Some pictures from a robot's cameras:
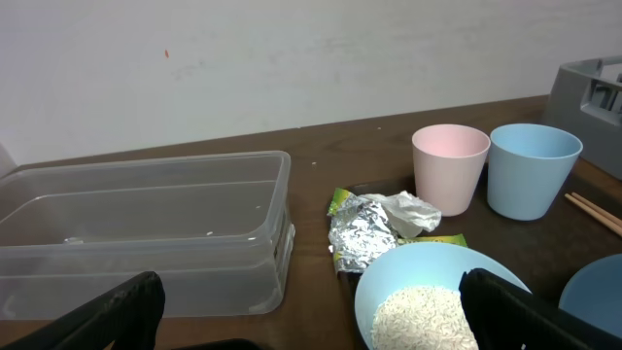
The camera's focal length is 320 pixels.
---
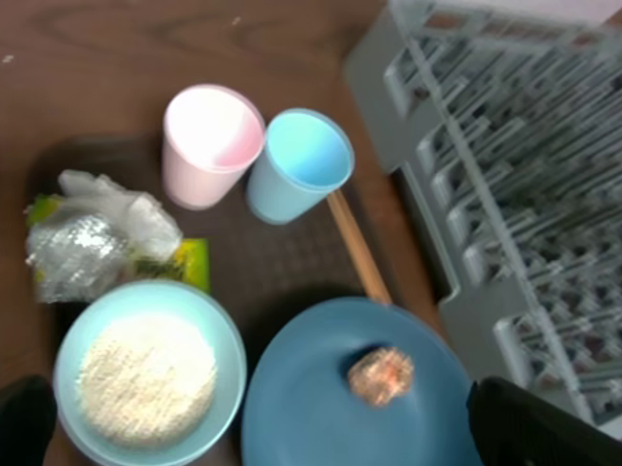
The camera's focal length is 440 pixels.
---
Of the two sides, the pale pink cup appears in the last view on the left.
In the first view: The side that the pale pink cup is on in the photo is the right.
